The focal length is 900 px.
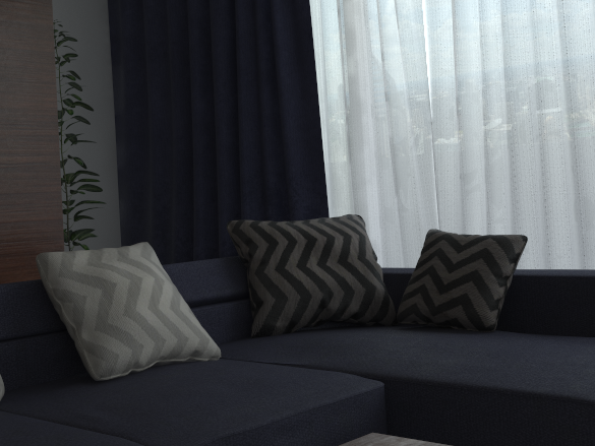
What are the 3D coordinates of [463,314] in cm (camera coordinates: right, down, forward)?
(56, 31, 316)

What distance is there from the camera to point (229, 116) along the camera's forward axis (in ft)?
16.0

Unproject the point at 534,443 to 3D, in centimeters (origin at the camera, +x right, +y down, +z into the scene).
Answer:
(58, 54, 235)

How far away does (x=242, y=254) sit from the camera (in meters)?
3.49

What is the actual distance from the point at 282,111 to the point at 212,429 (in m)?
2.73

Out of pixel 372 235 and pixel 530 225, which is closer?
pixel 530 225

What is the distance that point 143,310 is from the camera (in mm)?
2731

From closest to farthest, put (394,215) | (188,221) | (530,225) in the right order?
(530,225), (394,215), (188,221)

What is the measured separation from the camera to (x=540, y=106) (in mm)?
3834

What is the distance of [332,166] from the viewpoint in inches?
179

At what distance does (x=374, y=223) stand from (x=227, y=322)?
134 centimetres

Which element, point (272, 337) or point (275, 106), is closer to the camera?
point (272, 337)

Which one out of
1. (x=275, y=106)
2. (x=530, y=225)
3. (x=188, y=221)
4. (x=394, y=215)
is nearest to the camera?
(x=530, y=225)

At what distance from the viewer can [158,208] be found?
5290 millimetres

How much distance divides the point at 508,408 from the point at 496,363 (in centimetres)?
24

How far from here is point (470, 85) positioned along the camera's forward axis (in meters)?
4.04

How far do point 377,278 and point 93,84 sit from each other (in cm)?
267

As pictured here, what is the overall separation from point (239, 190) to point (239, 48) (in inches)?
30.7

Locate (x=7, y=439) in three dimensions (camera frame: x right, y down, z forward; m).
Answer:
(-0.65, 0.49, 2.03)

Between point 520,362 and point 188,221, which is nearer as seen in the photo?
point 520,362

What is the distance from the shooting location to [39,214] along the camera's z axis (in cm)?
388

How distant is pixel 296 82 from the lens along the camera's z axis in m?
4.61

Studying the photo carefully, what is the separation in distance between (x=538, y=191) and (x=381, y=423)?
170 centimetres
